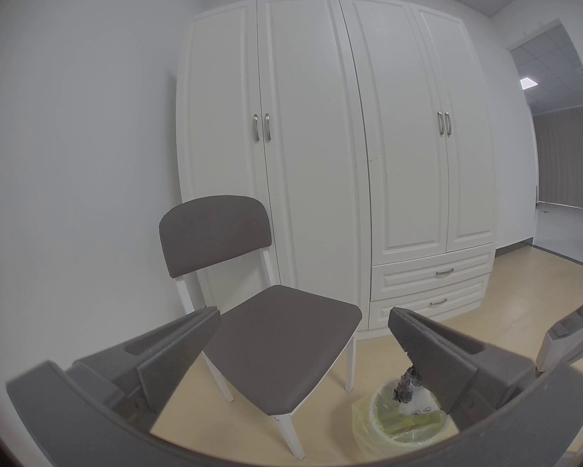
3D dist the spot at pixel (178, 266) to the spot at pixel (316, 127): 0.663 meters.
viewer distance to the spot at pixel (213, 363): 0.392 meters.
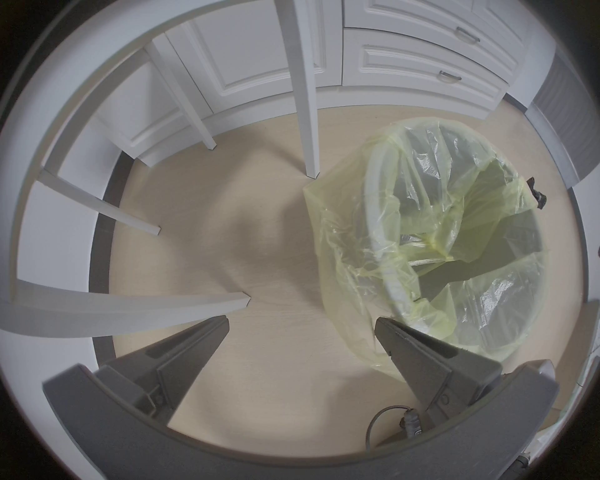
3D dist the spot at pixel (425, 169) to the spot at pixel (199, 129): 0.553 meters.
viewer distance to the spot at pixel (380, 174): 0.102 meters.
